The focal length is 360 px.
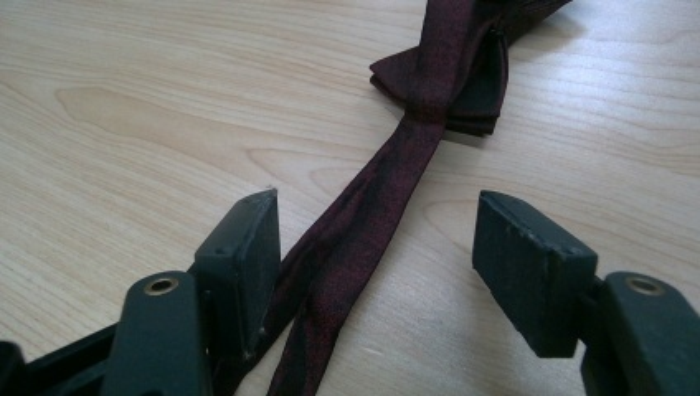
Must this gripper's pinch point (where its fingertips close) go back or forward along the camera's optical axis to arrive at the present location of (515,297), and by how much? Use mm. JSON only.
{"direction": "back", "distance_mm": 36}

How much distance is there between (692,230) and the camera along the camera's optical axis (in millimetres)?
109

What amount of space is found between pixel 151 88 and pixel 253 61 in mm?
54

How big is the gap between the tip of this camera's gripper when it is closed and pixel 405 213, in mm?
16

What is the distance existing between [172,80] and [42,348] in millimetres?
129

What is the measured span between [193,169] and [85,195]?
4.7cm

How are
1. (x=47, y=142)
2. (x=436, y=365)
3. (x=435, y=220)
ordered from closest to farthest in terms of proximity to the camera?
(x=436, y=365) → (x=435, y=220) → (x=47, y=142)

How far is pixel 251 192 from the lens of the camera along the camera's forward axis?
5.42 inches

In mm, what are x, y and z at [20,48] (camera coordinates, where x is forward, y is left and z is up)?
(221, 203, 92)

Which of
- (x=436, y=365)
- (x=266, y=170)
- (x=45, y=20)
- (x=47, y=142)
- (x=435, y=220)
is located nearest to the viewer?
(x=436, y=365)

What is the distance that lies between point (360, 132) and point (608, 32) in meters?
0.125

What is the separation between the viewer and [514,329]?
0.100 m

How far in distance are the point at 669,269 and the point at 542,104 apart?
0.073 m

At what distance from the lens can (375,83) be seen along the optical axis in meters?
0.156

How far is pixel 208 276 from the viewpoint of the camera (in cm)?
6.6

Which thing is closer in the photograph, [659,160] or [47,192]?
[659,160]

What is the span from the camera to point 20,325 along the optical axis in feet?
0.393

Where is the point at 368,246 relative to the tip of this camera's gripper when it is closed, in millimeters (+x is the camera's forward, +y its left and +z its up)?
(1, 3, -9)

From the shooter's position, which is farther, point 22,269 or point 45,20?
point 45,20

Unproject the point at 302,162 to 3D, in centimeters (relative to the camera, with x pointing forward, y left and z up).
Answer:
(14.2, 1.8, 1.4)

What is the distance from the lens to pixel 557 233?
0.234ft

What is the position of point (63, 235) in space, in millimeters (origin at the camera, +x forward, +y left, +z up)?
(138, 111, -15)

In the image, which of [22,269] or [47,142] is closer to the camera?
[22,269]

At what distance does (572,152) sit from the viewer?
0.130m

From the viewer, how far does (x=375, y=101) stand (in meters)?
0.156

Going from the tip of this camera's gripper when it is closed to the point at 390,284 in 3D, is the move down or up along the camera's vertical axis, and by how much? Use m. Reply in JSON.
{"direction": "down", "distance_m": 0.021}
